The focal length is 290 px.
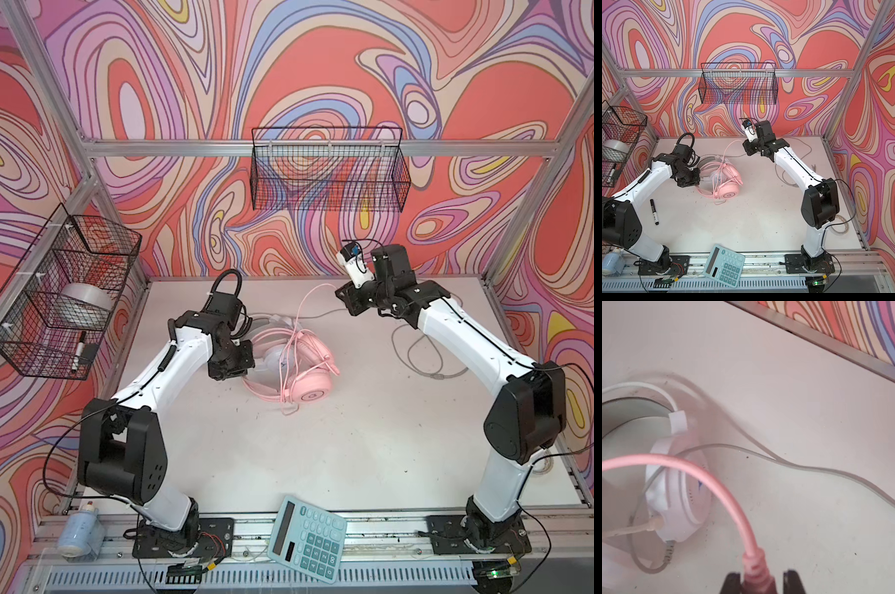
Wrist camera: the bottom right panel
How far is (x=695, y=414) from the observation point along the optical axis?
391 mm

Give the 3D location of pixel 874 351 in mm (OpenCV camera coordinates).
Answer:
(183, -131, 397)

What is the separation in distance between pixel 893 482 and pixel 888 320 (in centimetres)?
19.2

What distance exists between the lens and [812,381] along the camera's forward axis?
38.3 cm

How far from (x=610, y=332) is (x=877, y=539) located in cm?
48.0

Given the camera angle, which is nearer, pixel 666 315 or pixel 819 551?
pixel 819 551

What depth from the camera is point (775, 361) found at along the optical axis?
1.325ft

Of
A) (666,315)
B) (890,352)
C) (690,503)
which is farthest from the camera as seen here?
(666,315)

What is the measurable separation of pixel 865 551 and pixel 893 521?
0.146 feet

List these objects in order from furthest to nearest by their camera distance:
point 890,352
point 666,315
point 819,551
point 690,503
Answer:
point 666,315 → point 890,352 → point 819,551 → point 690,503

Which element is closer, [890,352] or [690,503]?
[690,503]

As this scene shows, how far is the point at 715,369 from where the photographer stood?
0.41 metres

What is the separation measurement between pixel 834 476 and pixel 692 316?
324mm

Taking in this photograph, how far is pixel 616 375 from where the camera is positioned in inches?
17.10

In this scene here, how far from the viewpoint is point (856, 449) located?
1.121ft

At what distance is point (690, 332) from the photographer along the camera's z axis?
44.4 cm

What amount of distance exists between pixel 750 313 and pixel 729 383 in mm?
125

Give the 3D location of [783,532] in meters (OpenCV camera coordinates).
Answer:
(0.039, 0.086, 0.322)

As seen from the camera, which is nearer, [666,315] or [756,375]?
[756,375]

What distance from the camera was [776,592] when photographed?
0.290 feet

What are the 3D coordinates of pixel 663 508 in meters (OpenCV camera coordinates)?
(-0.072, 0.048, 0.255)

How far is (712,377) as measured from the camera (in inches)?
16.08

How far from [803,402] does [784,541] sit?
16.4cm
